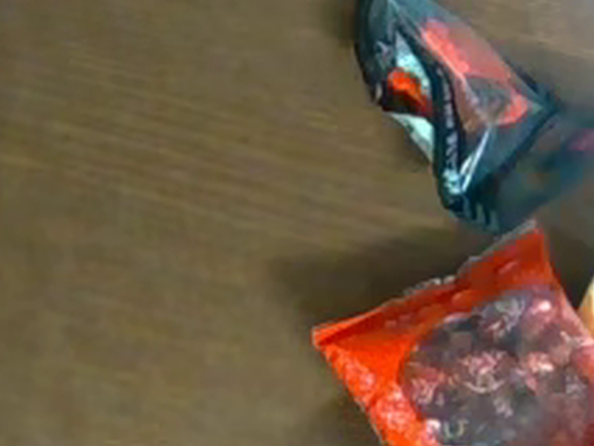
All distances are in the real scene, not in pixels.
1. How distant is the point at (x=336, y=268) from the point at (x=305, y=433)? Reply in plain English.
The actual distance between the point at (x=305, y=433) and the point at (x=336, y=268) is close to 7.3 centimetres.
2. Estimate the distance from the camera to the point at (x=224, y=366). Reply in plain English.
The distance between the lens and the point at (x=224, y=366) is 38.7 centimetres.
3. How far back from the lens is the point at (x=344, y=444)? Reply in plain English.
In camera coordinates, the point at (x=344, y=444) has a depth of 38.7 centimetres.
